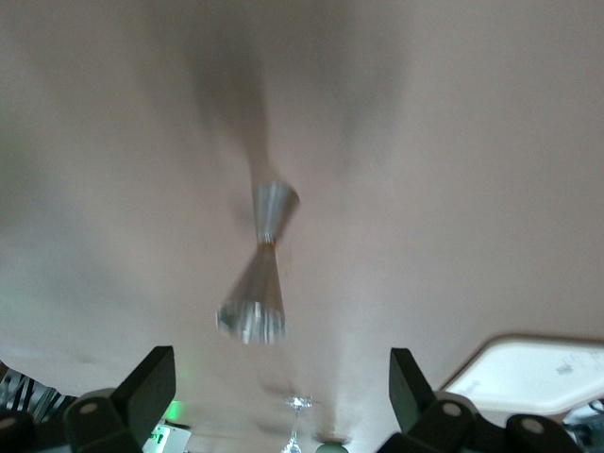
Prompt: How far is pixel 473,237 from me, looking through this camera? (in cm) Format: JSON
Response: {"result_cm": 32.6}

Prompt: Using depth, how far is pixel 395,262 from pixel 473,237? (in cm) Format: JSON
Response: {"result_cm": 7.7}

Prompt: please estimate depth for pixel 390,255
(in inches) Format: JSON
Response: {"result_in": 14.1}

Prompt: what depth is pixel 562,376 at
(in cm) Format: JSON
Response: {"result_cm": 55.4}

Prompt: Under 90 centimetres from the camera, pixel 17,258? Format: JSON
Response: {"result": true}

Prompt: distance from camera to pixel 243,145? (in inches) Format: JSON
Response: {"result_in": 10.6}

